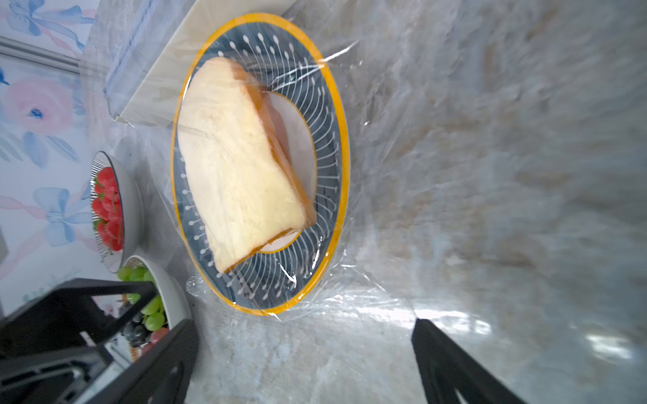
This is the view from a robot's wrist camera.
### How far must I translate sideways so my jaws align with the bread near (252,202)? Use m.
0.043 to the left

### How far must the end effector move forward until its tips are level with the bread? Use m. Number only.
0.086

